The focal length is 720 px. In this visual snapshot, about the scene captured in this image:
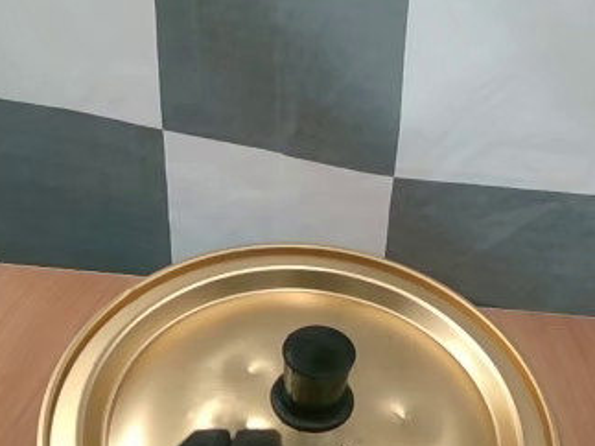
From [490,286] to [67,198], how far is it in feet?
1.013

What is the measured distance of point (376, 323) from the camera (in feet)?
0.912

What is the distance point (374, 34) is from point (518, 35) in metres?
0.084

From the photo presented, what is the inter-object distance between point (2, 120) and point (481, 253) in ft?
1.140

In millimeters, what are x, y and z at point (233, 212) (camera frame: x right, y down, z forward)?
(-43, -6, 490)

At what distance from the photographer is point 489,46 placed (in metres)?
0.429

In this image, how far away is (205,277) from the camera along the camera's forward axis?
11.03 inches

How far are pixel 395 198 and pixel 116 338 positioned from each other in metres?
0.239

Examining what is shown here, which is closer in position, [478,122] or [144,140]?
[478,122]

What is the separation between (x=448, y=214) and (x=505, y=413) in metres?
0.220

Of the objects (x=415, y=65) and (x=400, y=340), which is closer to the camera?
(x=400, y=340)

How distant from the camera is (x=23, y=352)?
38.6cm

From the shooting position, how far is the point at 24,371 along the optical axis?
37.3cm

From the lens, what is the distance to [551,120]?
43.6cm

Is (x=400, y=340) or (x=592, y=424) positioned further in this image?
(x=592, y=424)

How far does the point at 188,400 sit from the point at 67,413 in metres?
0.039

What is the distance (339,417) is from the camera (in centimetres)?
22.1

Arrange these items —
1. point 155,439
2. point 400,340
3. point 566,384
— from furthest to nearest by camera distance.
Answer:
1. point 566,384
2. point 400,340
3. point 155,439

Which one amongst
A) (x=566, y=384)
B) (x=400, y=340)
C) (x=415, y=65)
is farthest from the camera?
(x=415, y=65)

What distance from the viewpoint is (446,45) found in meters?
0.430

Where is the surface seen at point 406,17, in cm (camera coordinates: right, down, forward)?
(6.4, -12.0, 42.9)

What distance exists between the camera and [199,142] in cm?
47.8

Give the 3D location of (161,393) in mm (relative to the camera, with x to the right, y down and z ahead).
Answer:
(-46, 58, 242)
